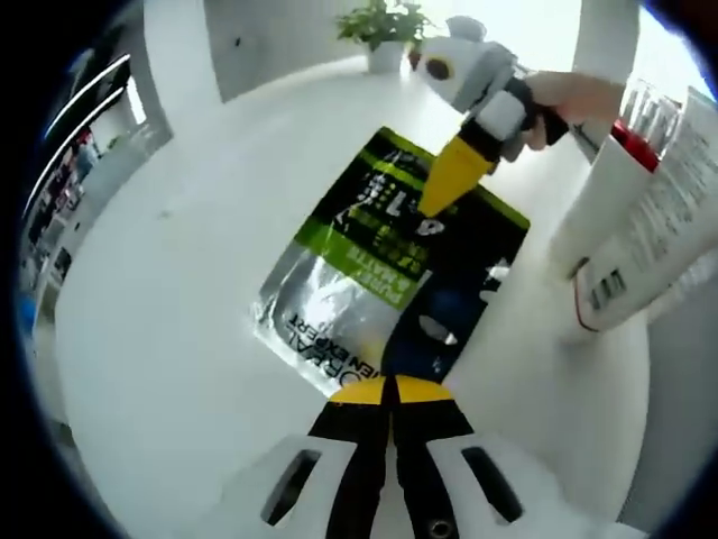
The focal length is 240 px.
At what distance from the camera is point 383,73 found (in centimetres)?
58.3

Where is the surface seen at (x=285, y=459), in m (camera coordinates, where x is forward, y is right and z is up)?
(0.047, -0.027, -0.050)

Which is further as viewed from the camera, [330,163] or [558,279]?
[330,163]

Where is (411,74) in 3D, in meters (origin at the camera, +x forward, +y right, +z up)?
(0.579, 0.099, 0.675)

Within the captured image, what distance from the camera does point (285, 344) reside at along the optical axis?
13.3 cm

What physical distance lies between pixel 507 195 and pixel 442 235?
11.4 cm

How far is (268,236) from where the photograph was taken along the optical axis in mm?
181

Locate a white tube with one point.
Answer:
(611, 213)

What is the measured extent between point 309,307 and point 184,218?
0.715 feet

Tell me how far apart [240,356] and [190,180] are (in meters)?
0.313

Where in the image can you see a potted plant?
[386,23]

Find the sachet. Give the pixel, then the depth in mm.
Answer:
[383, 270], 152 mm

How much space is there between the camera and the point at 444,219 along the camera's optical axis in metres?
0.157

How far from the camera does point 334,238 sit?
16.0cm

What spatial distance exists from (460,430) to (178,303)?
0.216 meters

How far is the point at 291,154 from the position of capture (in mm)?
256

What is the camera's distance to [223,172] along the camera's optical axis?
251mm

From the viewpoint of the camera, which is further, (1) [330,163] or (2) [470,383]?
(1) [330,163]

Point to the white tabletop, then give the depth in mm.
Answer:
(191,280), 159 mm

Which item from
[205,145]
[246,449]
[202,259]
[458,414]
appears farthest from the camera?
[205,145]

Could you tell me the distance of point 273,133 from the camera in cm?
30.6
